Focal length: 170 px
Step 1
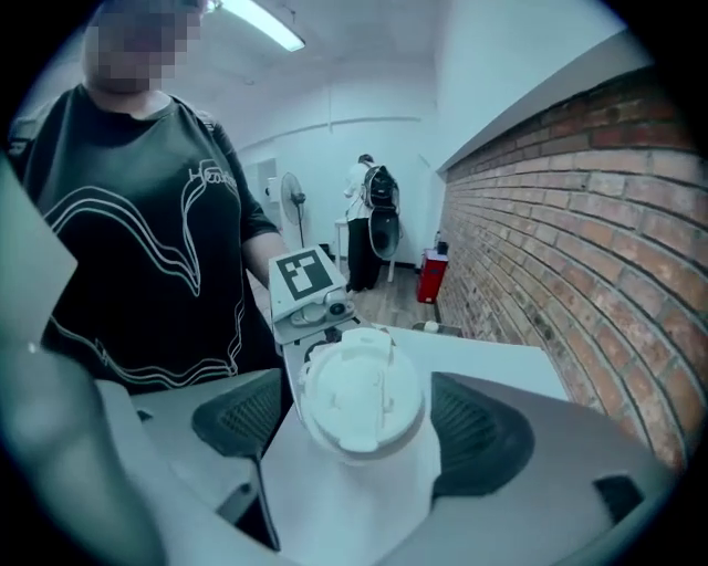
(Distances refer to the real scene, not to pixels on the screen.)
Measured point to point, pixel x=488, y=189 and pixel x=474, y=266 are 0.45m apart.
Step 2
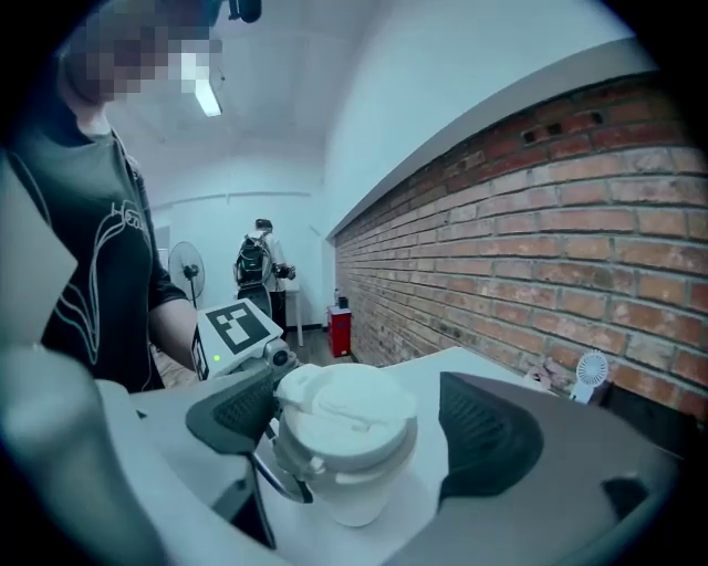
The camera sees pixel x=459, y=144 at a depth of 0.41m.
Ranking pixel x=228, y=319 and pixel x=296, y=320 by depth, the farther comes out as pixel x=296, y=320.
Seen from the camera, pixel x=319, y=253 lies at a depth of 2.33m.
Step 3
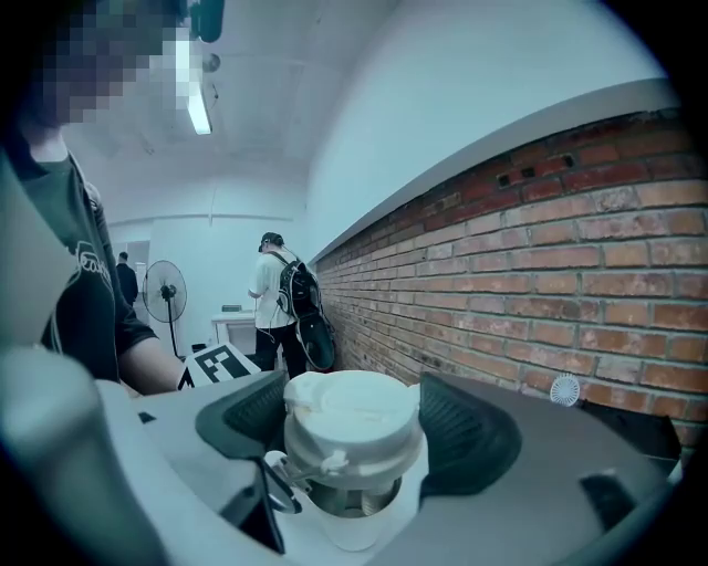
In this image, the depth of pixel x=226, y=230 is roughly 1.84m.
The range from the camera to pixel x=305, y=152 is 2.04m.
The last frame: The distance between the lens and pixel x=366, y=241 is 1.02m.
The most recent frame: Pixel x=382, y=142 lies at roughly 0.60m from the camera.
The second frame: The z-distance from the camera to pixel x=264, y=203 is 1.98m.
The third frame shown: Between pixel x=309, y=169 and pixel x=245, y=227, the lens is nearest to pixel x=245, y=227.
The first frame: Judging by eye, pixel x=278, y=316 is 0.17m from the camera.
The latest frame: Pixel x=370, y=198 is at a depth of 0.70m.
